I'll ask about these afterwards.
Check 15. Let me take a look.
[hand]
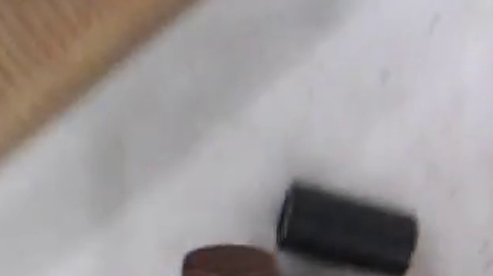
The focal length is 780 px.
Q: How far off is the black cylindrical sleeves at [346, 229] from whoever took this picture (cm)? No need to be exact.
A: 22 cm
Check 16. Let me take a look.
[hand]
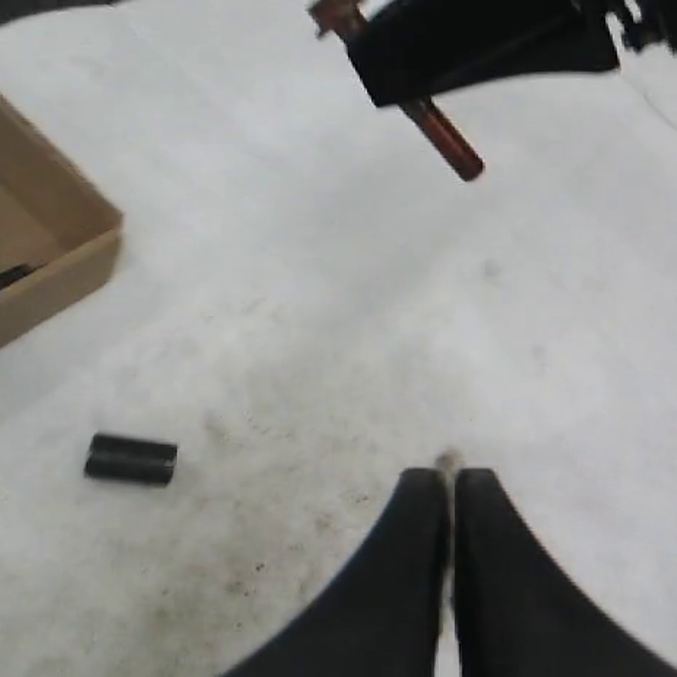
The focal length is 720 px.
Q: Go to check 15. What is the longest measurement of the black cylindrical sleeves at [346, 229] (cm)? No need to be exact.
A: 4 cm
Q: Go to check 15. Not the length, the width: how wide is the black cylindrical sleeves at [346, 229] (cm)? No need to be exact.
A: 2 cm
